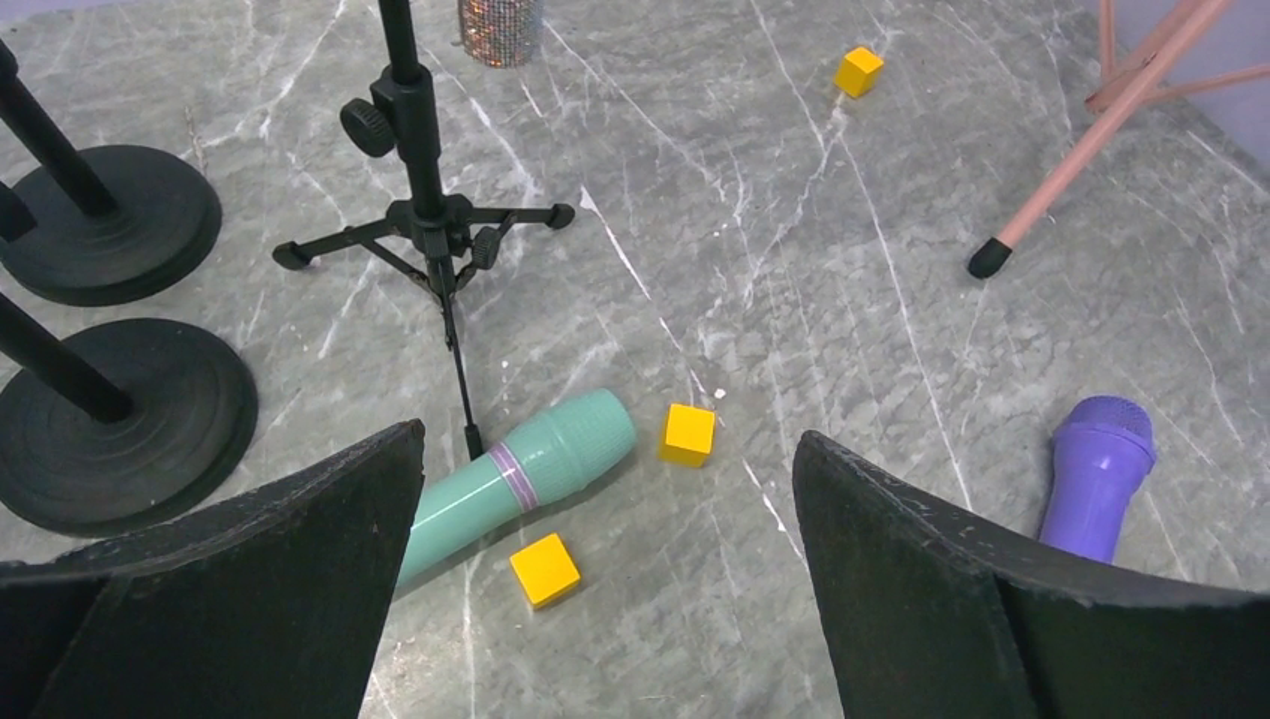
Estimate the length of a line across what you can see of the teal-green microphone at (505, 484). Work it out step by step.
Real size ~ 3.5 cm
Opposite edges: (487, 451), (521, 514)
Size in pixels = sqrt((521 - 487)**2 + (514 - 451)**2) = 72 px
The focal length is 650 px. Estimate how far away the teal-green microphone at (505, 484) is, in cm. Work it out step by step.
Depth = focal length * real size / size in pixels = 650 * 3.5 / 72 = 31.6 cm
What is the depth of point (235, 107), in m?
0.437
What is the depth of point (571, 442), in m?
0.316
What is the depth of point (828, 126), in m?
0.518
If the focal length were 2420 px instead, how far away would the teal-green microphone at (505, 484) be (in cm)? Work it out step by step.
Depth = focal length * real size / size in pixels = 2420 * 3.5 / 72 = 117.6 cm
